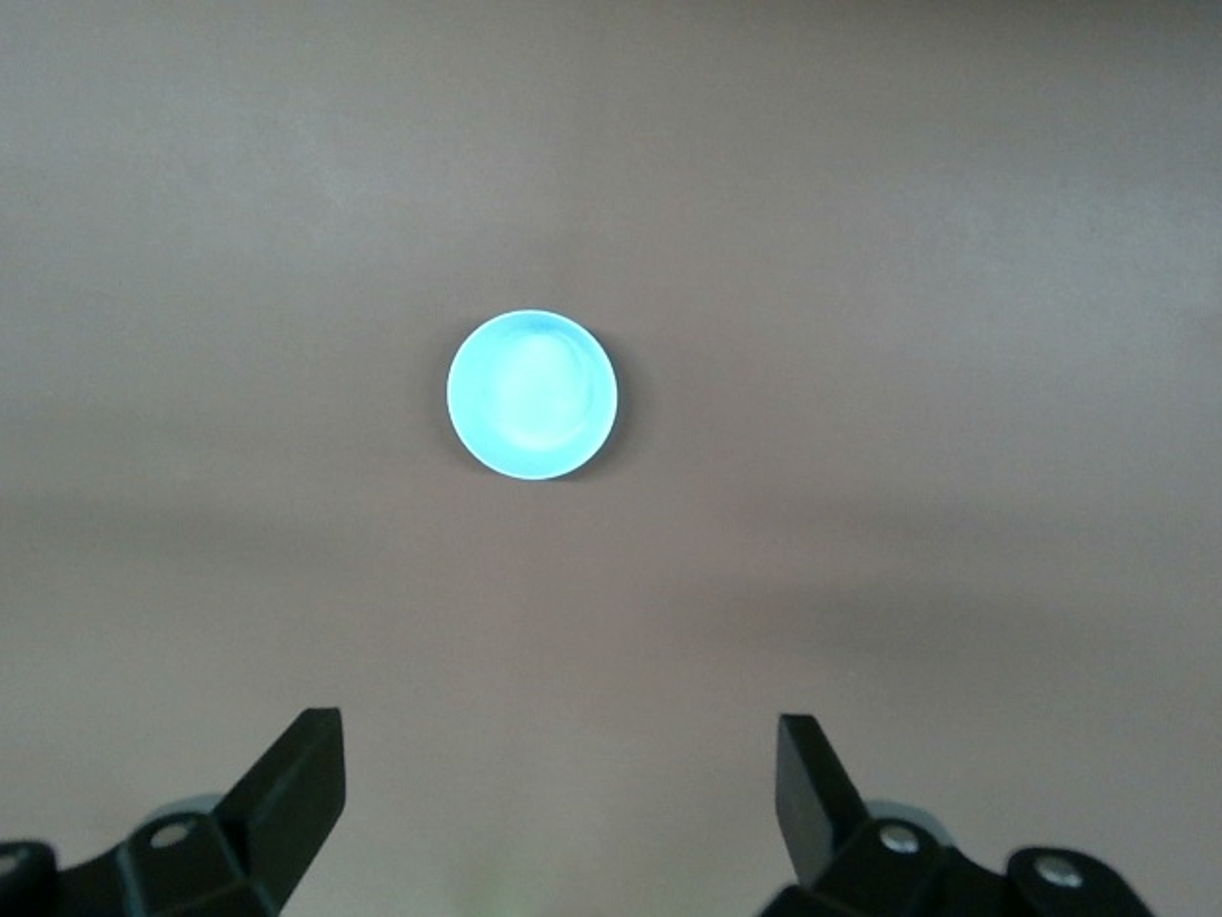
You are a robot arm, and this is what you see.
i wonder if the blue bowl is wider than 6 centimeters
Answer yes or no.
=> Yes
